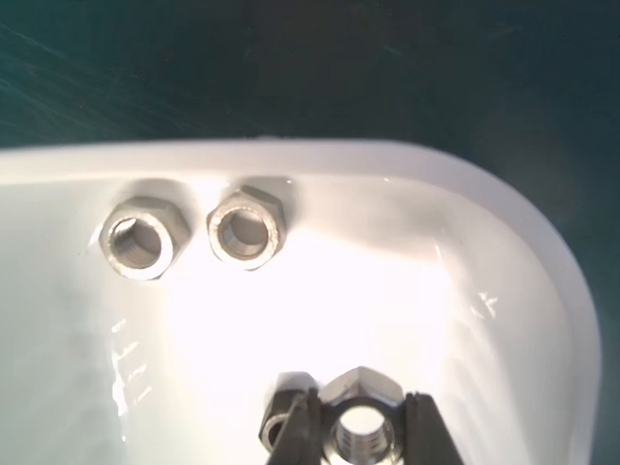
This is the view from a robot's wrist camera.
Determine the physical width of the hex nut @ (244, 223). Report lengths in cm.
3 centimeters
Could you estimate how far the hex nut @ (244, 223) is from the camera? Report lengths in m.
0.13 meters
